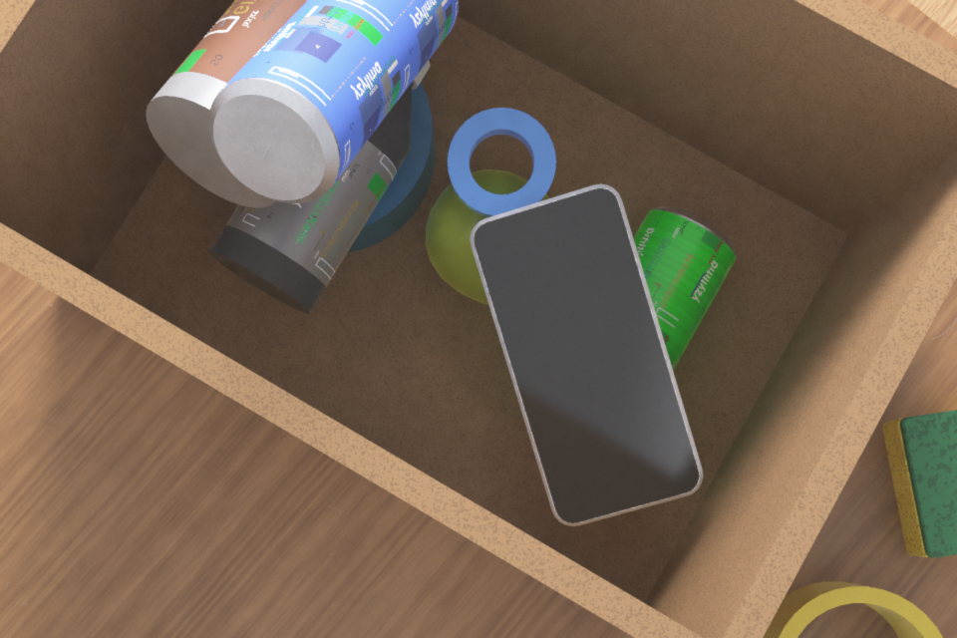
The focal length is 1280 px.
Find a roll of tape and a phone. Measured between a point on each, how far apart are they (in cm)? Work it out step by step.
Roll of tape: at (500, 126), depth ≈ 62.1 cm
Phone: at (586, 355), depth ≈ 61.5 cm
Difference across the image ≈ 11.9 cm
Depth difference = 62.1 − 61.5 = 0.6 cm
Distance = √(difference across the image² + depth difference²) = √(11.9² + 0.6²) = 11.9 cm
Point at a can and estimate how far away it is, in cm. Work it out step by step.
Location: (322, 91)
Edges: (275, 34), (383, 117)
Apparent span = √((383 − 275)² + (117 − 34)²) = 136 px
Actual span ≈ 5.1 cm
Distance = focal length × actual span / apparent span = 1280 × 5.1 / 136 = 48.0 cm
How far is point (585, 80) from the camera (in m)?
0.716
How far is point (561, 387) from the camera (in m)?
0.618
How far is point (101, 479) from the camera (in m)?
0.698
